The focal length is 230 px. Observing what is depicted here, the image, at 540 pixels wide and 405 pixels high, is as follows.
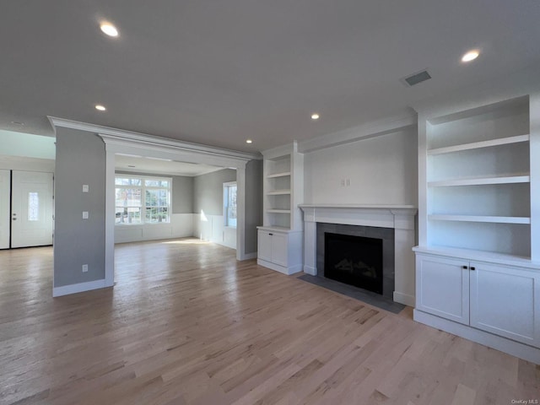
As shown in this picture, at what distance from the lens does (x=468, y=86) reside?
93.0 inches

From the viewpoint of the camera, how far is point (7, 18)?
1.52 metres

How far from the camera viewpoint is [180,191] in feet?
31.0

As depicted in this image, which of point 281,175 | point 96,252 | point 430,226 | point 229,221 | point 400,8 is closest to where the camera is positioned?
point 400,8

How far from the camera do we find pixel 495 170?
254cm

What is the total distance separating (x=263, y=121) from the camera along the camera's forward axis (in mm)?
3443

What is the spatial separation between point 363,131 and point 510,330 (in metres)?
2.83

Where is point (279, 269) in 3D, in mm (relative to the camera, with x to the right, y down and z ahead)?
(197, 1359, 4660)

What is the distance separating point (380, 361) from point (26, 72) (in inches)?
164

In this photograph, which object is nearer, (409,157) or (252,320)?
(252,320)

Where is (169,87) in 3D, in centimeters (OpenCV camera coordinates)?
(-106, -121, 242)

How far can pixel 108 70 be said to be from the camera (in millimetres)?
2117

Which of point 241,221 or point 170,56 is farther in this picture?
point 241,221

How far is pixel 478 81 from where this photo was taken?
2271mm

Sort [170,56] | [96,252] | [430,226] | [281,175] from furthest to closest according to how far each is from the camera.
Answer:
[281,175] > [96,252] > [430,226] > [170,56]

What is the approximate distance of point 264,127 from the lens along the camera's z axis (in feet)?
12.2

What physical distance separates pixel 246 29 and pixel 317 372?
2.69 m

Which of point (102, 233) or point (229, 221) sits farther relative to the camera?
point (229, 221)

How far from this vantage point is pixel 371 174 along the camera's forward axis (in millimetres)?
3729

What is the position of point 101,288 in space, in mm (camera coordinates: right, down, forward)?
(-2737, 1406, 3740)

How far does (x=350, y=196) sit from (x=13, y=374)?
4353 mm

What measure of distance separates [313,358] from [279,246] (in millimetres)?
2673

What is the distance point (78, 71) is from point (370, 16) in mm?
2522
